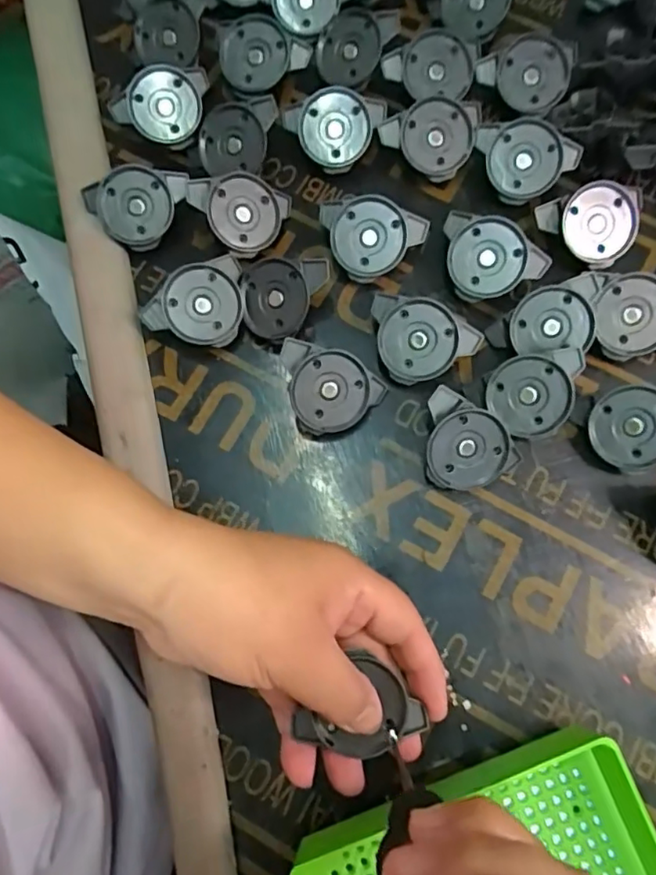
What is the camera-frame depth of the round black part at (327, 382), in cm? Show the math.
Edges: (288, 388), (387, 388)
Real size parallel to the image plane ≈ 5.3 cm
Size in the image = 387 − 288 = 99 px
Focal length ≈ 590 px
Depth = focal length × real size / size in the image = 590 × 5.3 / 99 = 31.6 cm
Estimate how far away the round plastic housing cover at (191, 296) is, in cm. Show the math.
Edges: (139, 312), (244, 311)
Real size parallel to the image plane ≈ 5.8 cm
Size in the image = √((244 − 139)² + (312 − 311)²) = 105 px
Depth = focal length × real size / size in the image = 590 × 5.8 / 105 = 32.6 cm
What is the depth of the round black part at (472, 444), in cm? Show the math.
Edges: (444, 385), (444, 489)
Real size parallel to the image plane ≈ 5.4 cm
Size in the image = 489 − 385 = 104 px
Depth = focal length × real size / size in the image = 590 × 5.4 / 104 = 30.6 cm
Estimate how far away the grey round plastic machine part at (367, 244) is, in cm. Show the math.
Edges: (320, 223), (429, 223)
Real size parallel to the image plane ≈ 6.2 cm
Size in the image = 429 − 320 = 109 px
Depth = focal length × real size / size in the image = 590 × 6.2 / 109 = 33.6 cm
